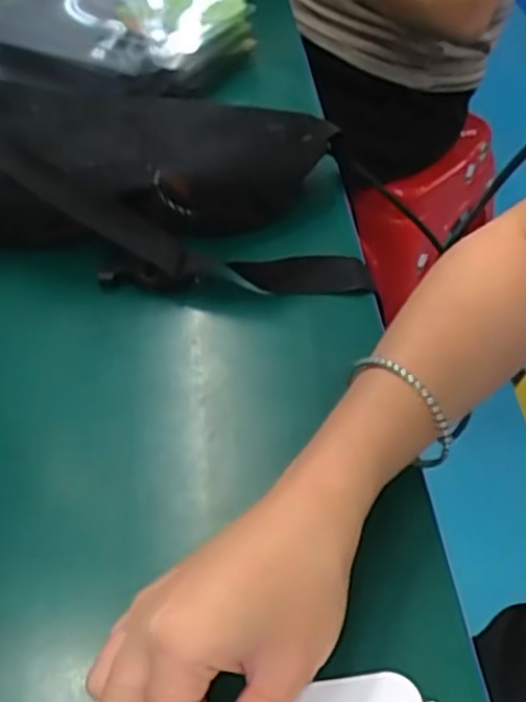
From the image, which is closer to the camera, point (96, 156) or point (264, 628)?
point (264, 628)

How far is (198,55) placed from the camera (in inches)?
25.06

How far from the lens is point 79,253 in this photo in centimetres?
48.5

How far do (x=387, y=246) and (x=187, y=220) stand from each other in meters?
0.634

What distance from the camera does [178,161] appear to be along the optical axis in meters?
0.488

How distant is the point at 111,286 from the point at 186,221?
2.66 inches

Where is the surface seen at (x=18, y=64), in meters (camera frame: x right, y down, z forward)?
(-0.205, -0.240, 0.622)

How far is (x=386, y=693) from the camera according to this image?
292 millimetres

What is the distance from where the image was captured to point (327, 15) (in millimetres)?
891

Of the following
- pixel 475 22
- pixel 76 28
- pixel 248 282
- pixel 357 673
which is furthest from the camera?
pixel 475 22

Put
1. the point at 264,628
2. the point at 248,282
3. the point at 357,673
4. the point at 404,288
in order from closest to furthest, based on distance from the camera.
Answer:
the point at 264,628, the point at 357,673, the point at 248,282, the point at 404,288

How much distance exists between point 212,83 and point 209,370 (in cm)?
32.8

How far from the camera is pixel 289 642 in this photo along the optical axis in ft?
0.850

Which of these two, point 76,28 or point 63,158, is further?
point 76,28

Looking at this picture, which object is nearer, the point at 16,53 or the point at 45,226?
the point at 45,226

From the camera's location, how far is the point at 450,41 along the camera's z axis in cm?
88.9

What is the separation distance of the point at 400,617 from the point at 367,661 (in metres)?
0.023

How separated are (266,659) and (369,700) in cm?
6.3

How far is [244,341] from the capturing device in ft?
1.460

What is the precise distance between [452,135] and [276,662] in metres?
0.911

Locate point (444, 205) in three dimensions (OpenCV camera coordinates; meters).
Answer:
(0.262, -0.210, 1.054)

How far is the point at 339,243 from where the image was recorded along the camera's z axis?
52.3 cm

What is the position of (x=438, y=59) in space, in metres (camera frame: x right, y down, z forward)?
(0.218, -0.361, 0.911)
